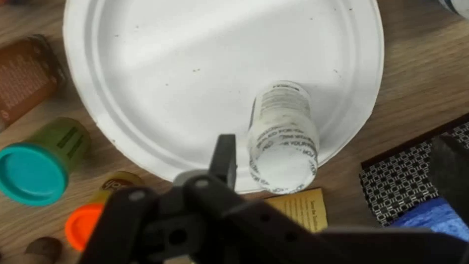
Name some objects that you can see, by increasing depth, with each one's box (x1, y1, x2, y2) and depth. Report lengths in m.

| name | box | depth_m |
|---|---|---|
| white pill bottle | [248, 81, 319, 194] | 0.201 |
| orange cap bottle | [65, 171, 144, 251] | 0.278 |

